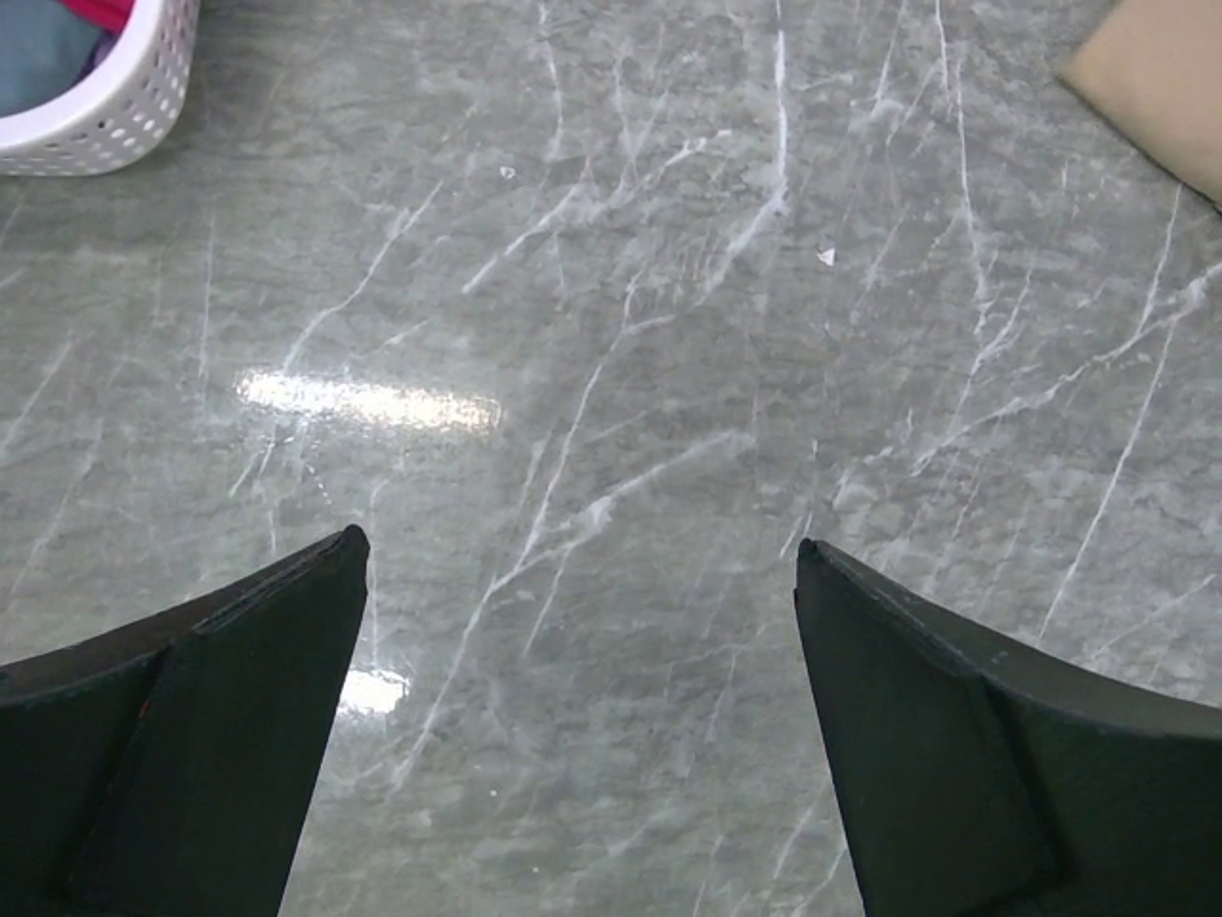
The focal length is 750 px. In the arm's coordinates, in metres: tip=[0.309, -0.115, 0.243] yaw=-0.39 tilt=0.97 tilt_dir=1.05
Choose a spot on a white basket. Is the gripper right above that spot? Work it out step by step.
White basket: pixel (90, 132)
Spot straight below the gripper: (514, 533)
Offset right in the picture ~ -0.177 m
Offset up in the picture ~ 0.161 m
Picture right, in the arm's axes = (cos(yaw), sin(yaw)) = (cos(-0.39), sin(-0.39)) = (0.925, -0.380)
Picture up, in the arm's axes = (-sin(yaw), cos(yaw)) = (0.380, 0.925)
Move = offset right * picture right + offset up * picture up = -0.177 * (0.925, -0.380) + 0.161 * (0.380, 0.925) = (-0.103, 0.216) m
New position = tip + move = (0.309, -0.115) + (-0.103, 0.216) = (0.206, 0.101) m
Length of the move = sqrt((-0.103)**2 + 0.216**2) = 0.239 m
Lined up (within 0.02 m)? 0.239 >= 0.02, so no
